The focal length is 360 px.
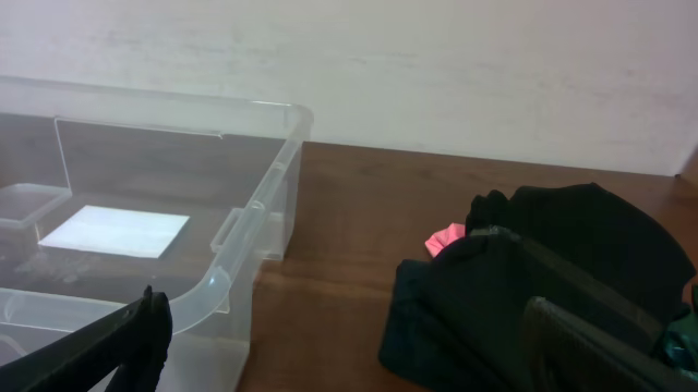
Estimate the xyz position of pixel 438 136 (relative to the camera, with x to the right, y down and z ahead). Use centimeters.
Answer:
(16.1, -10.0, 61.2)

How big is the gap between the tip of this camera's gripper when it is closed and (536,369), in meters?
0.05

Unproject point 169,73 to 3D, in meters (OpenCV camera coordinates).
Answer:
(-0.294, -0.202, 0.587)

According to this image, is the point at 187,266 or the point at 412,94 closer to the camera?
the point at 187,266

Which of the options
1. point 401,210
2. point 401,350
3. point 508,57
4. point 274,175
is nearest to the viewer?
point 274,175

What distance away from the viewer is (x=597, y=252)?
9.37 inches

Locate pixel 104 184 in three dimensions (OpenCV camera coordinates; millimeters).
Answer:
(-284, -12, 412)

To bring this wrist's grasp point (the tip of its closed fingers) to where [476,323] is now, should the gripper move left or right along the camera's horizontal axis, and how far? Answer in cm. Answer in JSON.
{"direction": "right", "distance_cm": 7.6}

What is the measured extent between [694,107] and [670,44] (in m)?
0.12

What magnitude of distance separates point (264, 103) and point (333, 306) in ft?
0.68

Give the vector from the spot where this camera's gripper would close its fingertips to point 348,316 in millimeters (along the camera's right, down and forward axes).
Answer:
(2, 71, 212)

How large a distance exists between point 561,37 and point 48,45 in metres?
0.81

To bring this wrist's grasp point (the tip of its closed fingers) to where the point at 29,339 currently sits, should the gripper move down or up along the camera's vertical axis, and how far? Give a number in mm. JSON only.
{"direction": "down", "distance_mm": 22}

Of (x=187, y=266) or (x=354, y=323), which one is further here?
(x=187, y=266)

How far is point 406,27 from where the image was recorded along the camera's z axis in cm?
53.0

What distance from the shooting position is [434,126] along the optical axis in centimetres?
60.4

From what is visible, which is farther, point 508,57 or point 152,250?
point 508,57

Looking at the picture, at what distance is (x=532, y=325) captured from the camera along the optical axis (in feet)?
0.30

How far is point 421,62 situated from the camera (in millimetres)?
554

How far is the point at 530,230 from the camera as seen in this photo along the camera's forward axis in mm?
251

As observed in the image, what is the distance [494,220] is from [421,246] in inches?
5.62

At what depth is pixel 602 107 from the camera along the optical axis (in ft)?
1.87

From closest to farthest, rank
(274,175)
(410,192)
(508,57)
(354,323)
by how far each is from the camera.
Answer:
(274,175) → (354,323) → (410,192) → (508,57)

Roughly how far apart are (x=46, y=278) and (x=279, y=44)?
0.43 meters

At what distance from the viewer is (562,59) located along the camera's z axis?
53.9 cm

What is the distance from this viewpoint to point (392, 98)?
0.58m

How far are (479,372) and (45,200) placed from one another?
483mm
